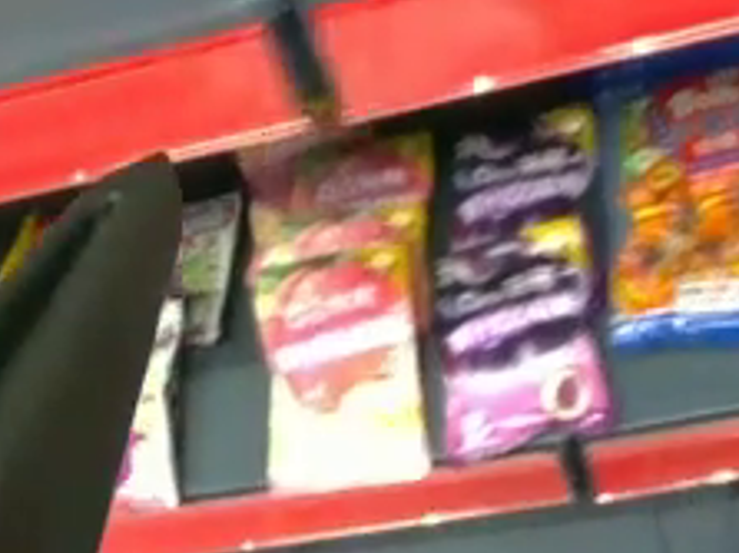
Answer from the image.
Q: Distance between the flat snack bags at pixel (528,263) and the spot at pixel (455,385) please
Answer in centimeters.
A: Somewhere around 9.6 cm.
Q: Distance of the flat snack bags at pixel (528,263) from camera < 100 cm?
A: Yes.
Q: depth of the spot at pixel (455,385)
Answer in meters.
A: I'd say 0.703 m.
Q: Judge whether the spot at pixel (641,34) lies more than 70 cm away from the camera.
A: No.
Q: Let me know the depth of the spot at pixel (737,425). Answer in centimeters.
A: It's about 63.1 cm away.
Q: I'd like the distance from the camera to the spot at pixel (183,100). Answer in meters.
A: 0.377 m.
